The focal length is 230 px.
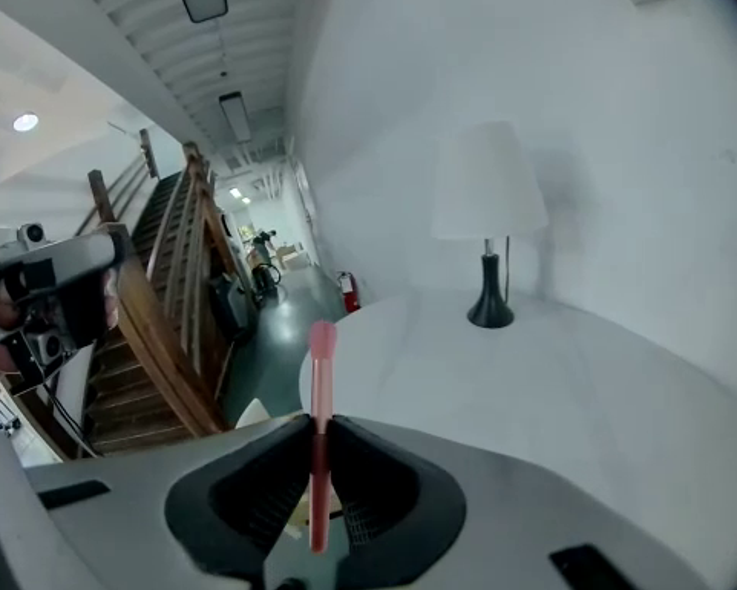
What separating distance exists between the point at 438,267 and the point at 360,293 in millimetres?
1235

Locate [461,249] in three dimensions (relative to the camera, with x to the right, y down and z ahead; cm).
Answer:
(31.2, -15.2, 75.7)

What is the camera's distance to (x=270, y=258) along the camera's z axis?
3.781 meters

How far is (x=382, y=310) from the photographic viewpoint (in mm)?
625

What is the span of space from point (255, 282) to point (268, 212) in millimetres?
1308

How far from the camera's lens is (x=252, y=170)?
3414 millimetres

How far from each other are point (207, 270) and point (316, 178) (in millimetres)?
1500

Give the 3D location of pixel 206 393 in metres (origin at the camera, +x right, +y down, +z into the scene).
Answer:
(-0.875, 0.545, 0.999)

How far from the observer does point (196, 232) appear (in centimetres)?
185.7

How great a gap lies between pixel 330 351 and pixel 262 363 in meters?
2.020

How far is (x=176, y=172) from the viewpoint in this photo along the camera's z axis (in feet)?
10.263

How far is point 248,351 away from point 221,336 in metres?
0.319

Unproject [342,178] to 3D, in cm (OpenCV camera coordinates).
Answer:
(-16.6, -84.4, 157.0)

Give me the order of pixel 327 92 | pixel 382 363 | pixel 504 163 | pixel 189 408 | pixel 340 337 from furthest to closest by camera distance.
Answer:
pixel 327 92
pixel 189 408
pixel 340 337
pixel 382 363
pixel 504 163

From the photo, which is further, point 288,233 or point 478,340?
point 288,233

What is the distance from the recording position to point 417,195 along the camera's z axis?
0.878m

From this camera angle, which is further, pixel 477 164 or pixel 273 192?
pixel 273 192

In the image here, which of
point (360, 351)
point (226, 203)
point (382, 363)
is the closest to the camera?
point (382, 363)

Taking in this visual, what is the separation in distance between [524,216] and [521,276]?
0.308m

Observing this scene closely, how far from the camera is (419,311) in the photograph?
582 millimetres

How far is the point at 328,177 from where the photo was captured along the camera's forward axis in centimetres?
185.0

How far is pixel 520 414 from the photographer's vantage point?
26.9cm

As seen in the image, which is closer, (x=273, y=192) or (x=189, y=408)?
(x=189, y=408)
